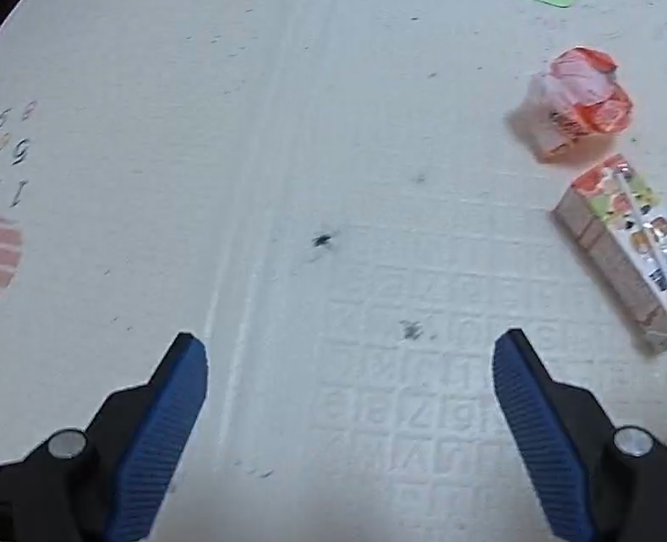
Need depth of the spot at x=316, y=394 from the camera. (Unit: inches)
11.4 in.
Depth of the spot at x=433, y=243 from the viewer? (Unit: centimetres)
32.2 cm.
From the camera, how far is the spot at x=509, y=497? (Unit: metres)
0.258 m.
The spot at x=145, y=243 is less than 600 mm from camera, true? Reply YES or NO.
YES.
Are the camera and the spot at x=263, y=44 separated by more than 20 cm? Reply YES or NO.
YES.
